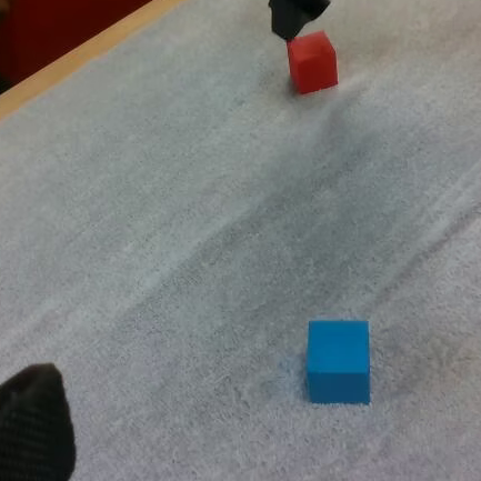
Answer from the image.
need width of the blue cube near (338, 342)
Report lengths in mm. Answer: 39 mm
